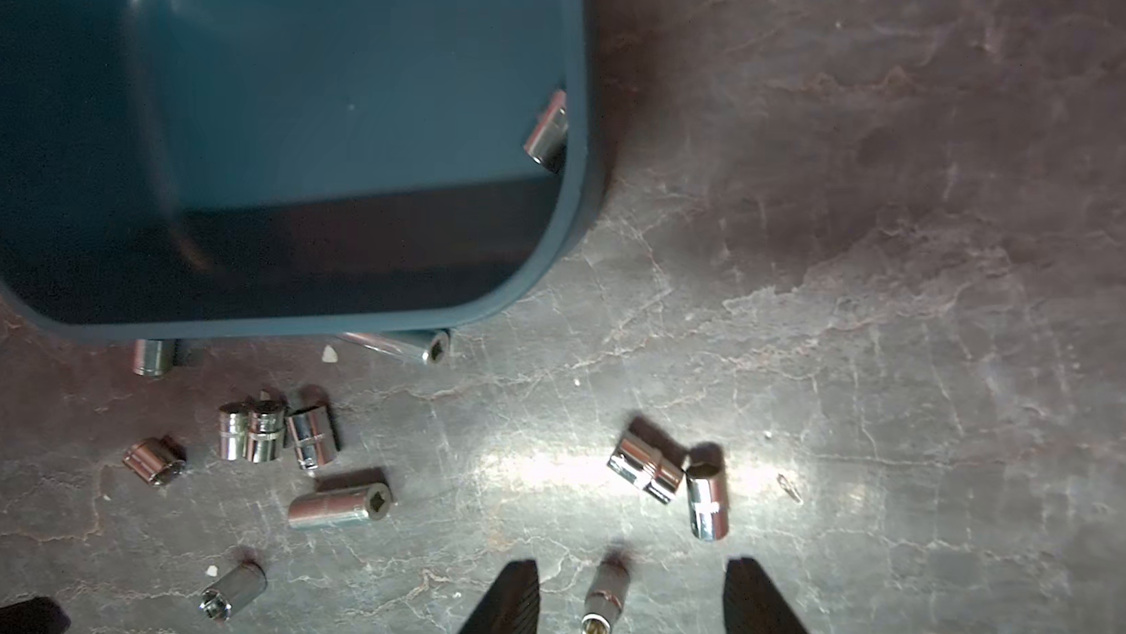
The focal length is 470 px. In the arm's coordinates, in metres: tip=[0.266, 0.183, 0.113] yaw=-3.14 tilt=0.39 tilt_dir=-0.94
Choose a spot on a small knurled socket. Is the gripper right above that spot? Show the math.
Small knurled socket: at (640, 463)
Where the gripper would land: (683, 415)
Error right in the picture ~ -0.016 m
Error up in the picture ~ -0.016 m
Picture right, in the arm's axes = (cos(yaw), sin(yaw)) = (cos(-3.14), sin(-3.14)) = (-1.000, -0.002)
Picture up, in the arm's axes = (-sin(yaw), cos(yaw)) = (0.002, -1.000)
Move = error right * picture right + error up * picture up = -0.016 * (-1.000, -0.002) + (-0.016) * (0.002, -1.000) = (0.016, 0.016) m
New position = tip + move = (0.266, 0.183) + (0.016, 0.016) = (0.282, 0.199) m
Distance to move = sqrt(0.016**2 + 0.016**2) = 0.023 m
Lined up (within 0.02 m)? 0.023 >= 0.02, so no
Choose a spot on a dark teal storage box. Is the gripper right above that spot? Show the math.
Dark teal storage box: at (263, 98)
Where the gripper would land: (683, 415)
Error right in the picture ~ -0.191 m
Error up in the picture ~ 0.125 m
Picture right, in the arm's axes = (cos(yaw), sin(yaw)) = (cos(-3.14), sin(-3.14)) = (-1.000, -0.002)
Picture up, in the arm's axes = (-sin(yaw), cos(yaw)) = (0.002, -1.000)
Move = error right * picture right + error up * picture up = -0.191 * (-1.000, -0.002) + 0.125 * (0.002, -1.000) = (0.191, -0.125) m
New position = tip + move = (0.266, 0.183) + (0.191, -0.125) = (0.457, 0.058) m
Distance to move = sqrt(0.191**2 + (-0.125)**2) = 0.228 m
Lined up (within 0.02 m)? 0.228 >= 0.02, so no
